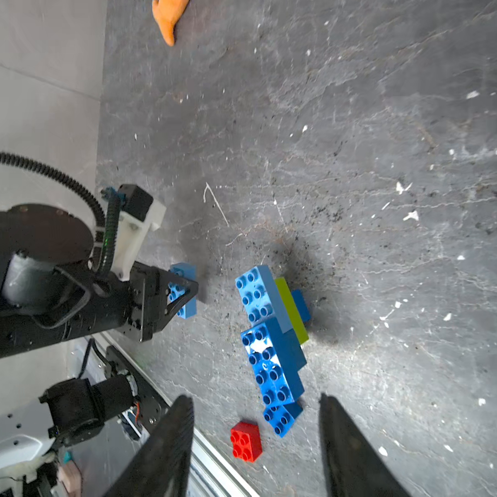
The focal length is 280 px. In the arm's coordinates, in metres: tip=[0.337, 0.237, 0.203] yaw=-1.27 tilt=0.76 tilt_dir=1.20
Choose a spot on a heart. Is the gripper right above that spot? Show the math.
Heart: at (276, 357)
Where the gripper would land: (388, 306)
Offset right in the image ≈ -0.070 m
Offset up in the image ≈ -0.037 m
Image right, in the arm's axes = (cos(yaw), sin(yaw)) = (cos(-1.27), sin(-1.27)) = (0.296, -0.955)
Image up, in the arm's axes = (-sin(yaw), cos(yaw)) = (0.955, 0.296)
Move = offset right · image right + offset up · image up = -0.070 · (0.296, -0.955) + (-0.037) · (0.955, 0.296) = (-0.056, 0.056) m
Target = tip + move = (0.337, 0.237) + (-0.056, 0.056) = (0.281, 0.293) m
Length of the move = √((-0.056)² + 0.056²) = 0.079 m
Lined up (within 0.02 m)? 0.079 ≥ 0.02, so no
